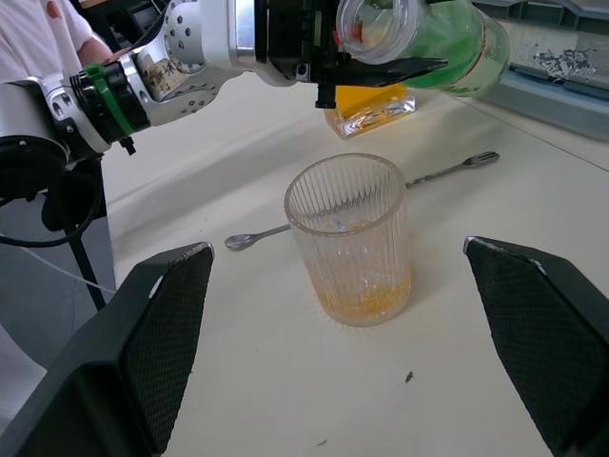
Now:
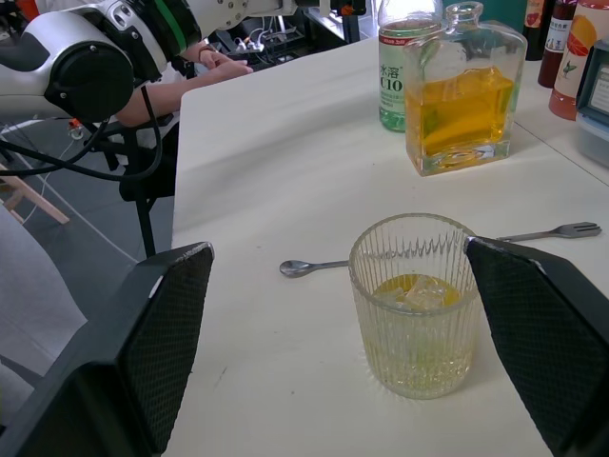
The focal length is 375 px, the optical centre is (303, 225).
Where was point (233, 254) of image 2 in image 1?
[176, 242]
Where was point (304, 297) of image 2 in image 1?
[252, 265]
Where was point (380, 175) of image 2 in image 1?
[305, 146]
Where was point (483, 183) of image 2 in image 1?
[398, 136]
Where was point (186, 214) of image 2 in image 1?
[121, 215]
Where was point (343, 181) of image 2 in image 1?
[271, 157]
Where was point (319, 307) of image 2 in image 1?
[268, 270]
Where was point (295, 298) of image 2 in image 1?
[244, 267]
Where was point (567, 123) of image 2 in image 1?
hidden
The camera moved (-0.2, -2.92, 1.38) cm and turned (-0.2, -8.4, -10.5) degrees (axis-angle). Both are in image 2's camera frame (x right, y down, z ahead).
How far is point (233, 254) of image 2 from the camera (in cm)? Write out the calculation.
In image 1: (176, 242)
Lens distortion: small
With the camera's turn undone = (176, 242) rotated by (0.2, 8.4, 10.5) degrees = (234, 222)
Disparity in y = 222 - 254 = -32 px
Pixels from centre = 222 - 225 = -3 px
Depth = (focal length × move down - pixels from centre × move ahead) / disparity = (375 × (-2.92) - (-3) × 1.38) / (-32) = (-1095 - (-4.14)) / (-32) = -1090.86 / (-32) = 34.1 cm
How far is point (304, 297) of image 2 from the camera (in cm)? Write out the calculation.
In image 1: (252, 265)
Lens distortion: small
With the camera's turn undone = (252, 265) rotated by (0.2, 8.4, 10.5) degrees = (301, 258)
Disparity in y = 258 - 297 = -39 px
Pixels from centre = 258 - 225 = 33 px
Depth = (focal length × move down - pixels from centre × move ahead) / disparity = (375 × (-2.92) - 33 × 1.38) / (-39) = (-1095 - 45.54) / (-39) = -1140.54 / (-39) = 29.2 cm
